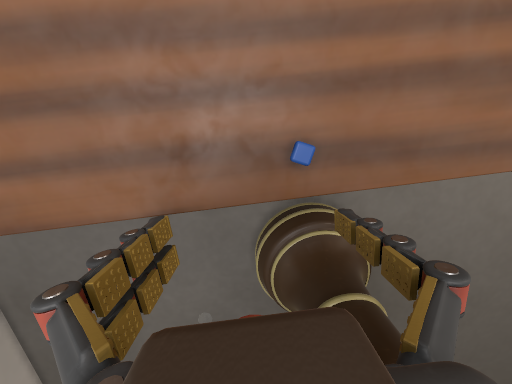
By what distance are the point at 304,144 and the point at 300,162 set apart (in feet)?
0.049

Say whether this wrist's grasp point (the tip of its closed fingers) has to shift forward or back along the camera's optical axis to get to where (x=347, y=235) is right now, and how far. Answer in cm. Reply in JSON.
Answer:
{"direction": "back", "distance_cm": 2.1}

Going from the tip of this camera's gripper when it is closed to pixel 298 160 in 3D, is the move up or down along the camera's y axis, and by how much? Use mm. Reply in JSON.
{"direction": "up", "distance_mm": 57}

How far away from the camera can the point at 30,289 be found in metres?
1.045

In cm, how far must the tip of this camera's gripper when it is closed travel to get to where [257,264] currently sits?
82.9

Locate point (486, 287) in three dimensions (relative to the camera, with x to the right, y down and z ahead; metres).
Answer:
(1.374, 0.569, 1.195)

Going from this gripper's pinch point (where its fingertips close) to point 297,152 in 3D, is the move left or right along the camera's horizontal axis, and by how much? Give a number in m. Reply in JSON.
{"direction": "right", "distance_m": 0.036}

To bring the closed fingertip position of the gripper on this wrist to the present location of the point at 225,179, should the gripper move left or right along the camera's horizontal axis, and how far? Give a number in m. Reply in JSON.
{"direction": "left", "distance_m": 0.026}

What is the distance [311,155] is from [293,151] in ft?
0.051

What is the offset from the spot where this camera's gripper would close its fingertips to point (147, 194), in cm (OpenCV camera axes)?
(-9.5, -2.9, 1.1)

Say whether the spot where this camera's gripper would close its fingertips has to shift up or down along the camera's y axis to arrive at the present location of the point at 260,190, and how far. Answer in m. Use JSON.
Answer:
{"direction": "up", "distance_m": 0.032}

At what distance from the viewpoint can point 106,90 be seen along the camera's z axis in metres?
0.154

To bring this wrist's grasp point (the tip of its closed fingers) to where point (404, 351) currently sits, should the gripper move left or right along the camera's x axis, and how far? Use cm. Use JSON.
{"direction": "right", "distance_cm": 4.6}

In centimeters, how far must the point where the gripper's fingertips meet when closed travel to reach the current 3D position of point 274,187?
4.2

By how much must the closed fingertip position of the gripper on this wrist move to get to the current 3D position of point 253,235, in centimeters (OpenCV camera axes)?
(-1.2, 19.2, 86.3)

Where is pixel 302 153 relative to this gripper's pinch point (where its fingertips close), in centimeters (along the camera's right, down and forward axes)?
(4.0, -6.3, 0.0)

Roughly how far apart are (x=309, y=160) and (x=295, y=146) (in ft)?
0.055

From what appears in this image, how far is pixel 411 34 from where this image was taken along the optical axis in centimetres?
15.5

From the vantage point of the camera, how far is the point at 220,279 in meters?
1.087

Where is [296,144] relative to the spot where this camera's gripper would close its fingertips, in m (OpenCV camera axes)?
(0.035, -0.070, -0.001)
